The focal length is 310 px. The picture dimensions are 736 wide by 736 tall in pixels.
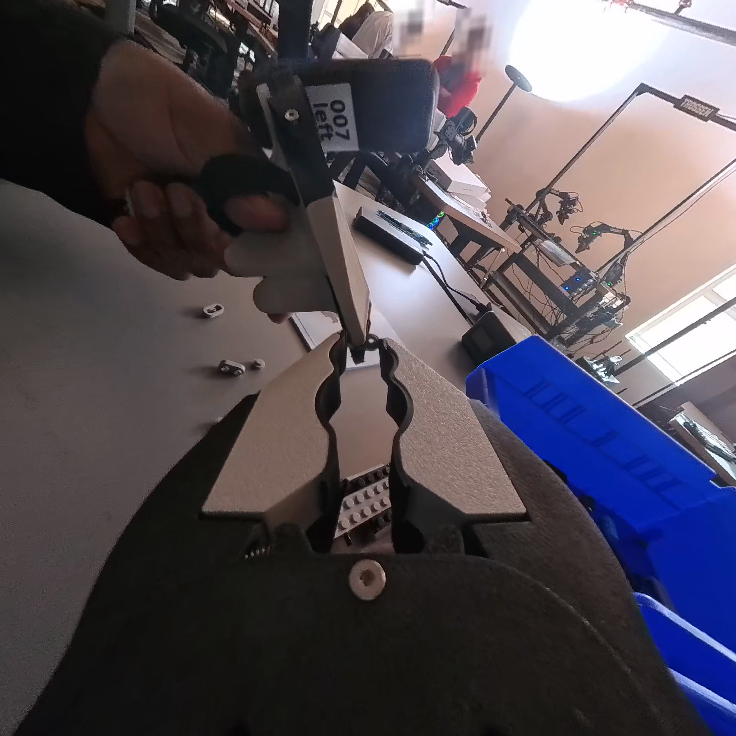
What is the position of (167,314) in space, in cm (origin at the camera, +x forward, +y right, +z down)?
(20.5, -13.3, -3.6)

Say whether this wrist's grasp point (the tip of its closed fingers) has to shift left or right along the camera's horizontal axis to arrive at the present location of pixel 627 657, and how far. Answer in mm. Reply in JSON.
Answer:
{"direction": "right", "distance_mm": 40}

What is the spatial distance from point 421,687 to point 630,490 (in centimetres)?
42.2

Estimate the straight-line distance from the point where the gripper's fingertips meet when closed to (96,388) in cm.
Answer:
13.7

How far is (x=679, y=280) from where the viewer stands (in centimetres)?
284.4

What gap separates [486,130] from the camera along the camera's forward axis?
13.427 ft

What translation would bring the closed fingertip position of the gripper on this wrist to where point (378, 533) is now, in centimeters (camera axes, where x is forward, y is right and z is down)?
(3.2, 0.8, 11.4)

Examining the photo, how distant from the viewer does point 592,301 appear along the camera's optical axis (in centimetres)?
246.8

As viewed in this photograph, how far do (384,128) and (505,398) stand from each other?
25.5 centimetres

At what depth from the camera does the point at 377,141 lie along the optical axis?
0.675ft

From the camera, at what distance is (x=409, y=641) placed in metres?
0.044

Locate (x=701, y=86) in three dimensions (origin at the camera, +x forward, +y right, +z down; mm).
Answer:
(2669, 2881, -2434)

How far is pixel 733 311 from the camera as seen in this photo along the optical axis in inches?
102.43

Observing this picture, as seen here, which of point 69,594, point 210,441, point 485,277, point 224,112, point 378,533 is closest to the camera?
point 210,441

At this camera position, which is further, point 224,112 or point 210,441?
point 224,112

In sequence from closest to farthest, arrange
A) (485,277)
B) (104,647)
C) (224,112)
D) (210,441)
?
(104,647) → (210,441) → (224,112) → (485,277)

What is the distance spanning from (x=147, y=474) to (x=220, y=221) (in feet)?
0.406

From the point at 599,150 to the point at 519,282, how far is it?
143.4 centimetres

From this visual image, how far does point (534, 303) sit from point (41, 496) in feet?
13.646

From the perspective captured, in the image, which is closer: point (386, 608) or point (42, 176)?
point (386, 608)

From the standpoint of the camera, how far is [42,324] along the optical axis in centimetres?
16.1

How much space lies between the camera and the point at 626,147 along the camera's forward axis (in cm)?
300.9

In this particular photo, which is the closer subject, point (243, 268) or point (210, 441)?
point (210, 441)

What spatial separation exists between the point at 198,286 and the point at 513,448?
243 millimetres

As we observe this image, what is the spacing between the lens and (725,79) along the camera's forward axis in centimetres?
256.4

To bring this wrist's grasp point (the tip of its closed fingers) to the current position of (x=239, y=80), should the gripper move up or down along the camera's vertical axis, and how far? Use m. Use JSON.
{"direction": "up", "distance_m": 0.162}

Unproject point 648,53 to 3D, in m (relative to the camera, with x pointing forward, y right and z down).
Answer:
(2.907, 2.640, -2.961)
